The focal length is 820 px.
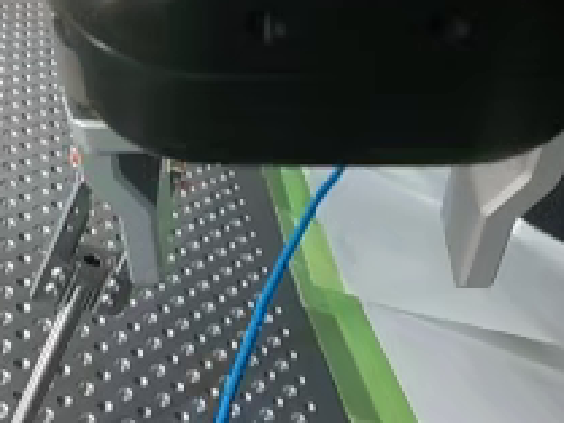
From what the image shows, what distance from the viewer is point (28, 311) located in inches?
16.42

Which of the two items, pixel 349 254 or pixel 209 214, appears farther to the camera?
pixel 349 254

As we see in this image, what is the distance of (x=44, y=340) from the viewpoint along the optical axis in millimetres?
405

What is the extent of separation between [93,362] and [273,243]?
20.4cm

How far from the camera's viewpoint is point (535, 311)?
27.52 inches

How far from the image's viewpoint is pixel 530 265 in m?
0.798

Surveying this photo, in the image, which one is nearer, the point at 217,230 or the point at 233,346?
the point at 233,346

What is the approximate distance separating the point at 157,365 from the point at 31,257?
3.79 inches

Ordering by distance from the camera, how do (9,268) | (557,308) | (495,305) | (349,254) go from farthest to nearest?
(557,308)
(495,305)
(349,254)
(9,268)

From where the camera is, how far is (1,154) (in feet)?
1.714

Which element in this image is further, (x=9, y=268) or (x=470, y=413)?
(x=470, y=413)

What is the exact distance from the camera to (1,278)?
1.404 feet

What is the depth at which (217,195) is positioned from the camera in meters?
0.604

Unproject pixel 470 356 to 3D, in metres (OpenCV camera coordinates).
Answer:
(0.133, 0.103, 0.583)

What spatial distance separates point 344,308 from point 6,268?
226 mm

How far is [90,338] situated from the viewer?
0.422 metres

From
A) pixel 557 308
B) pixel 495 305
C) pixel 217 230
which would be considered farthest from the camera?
pixel 557 308

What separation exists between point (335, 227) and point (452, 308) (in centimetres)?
10.9

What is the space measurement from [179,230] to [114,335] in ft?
0.402

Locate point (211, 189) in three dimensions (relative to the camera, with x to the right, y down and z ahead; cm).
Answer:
(-5.2, -1.6, 60.7)

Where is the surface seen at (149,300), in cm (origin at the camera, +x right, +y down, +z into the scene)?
(-7.6, 5.1, 46.8)

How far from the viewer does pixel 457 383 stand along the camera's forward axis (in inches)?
21.48

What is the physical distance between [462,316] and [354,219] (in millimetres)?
120
